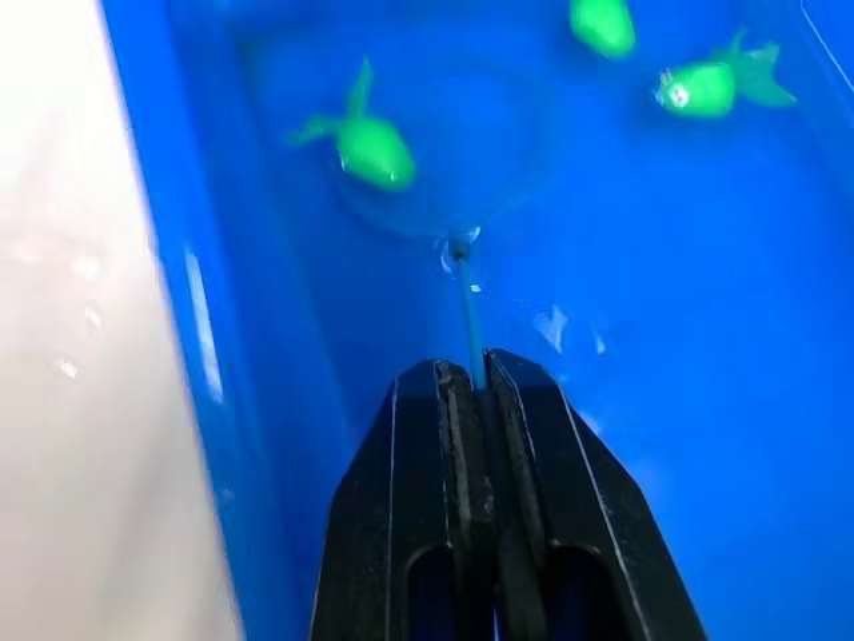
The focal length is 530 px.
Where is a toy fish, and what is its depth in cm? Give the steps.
Position in the image: (601, 23)
Edge pixels: (571, 29), (634, 29)
Span in the image = 634 − 571 = 63 px
Physical span ≈ 2.0 cm
Depth = focal length × physical span ÷ span in the image = 530 × 2.0 ÷ 63 = 16.8 cm
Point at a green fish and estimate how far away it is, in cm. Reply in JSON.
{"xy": [701, 90], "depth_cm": 16.4}
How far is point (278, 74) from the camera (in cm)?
15.8
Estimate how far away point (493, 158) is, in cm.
16.2
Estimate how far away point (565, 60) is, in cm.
17.3
